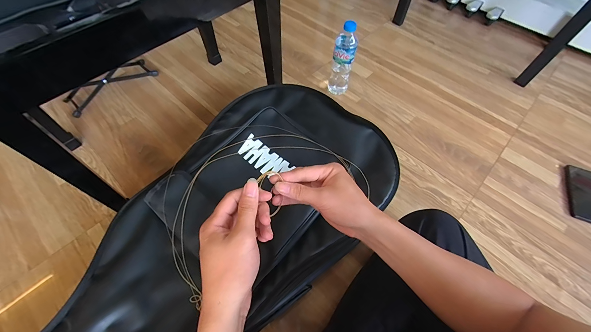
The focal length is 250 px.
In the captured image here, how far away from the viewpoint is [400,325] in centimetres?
41.2

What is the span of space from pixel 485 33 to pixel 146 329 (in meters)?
1.395

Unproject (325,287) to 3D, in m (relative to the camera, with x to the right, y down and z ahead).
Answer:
(0.062, 0.251, 0.521)

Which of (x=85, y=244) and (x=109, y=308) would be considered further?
(x=85, y=244)

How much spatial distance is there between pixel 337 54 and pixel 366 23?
1.521 ft

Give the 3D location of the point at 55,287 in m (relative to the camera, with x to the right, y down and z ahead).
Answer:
(-0.485, 0.246, 0.511)

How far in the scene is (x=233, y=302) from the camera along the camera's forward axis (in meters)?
0.229

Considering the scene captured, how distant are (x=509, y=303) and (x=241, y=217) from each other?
0.329 m

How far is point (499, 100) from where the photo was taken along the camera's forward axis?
815mm

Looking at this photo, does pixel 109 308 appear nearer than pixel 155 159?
Yes

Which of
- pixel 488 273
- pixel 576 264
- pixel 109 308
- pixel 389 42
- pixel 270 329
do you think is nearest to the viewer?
pixel 488 273

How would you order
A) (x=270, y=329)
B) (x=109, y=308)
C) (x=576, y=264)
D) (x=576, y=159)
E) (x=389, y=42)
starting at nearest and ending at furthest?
(x=109, y=308) → (x=270, y=329) → (x=576, y=264) → (x=576, y=159) → (x=389, y=42)

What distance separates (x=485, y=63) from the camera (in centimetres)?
91.7

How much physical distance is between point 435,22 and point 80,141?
1.351 m

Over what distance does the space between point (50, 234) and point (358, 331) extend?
2.229 ft

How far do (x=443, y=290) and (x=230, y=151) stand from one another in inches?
16.88

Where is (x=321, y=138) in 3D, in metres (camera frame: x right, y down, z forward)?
(0.056, -0.061, 0.550)

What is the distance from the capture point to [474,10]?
1011 millimetres

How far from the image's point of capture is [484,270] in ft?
1.090

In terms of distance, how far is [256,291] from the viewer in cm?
39.1

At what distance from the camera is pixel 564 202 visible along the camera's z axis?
62.3 cm

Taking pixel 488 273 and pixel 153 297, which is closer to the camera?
pixel 488 273

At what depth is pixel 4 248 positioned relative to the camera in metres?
0.547
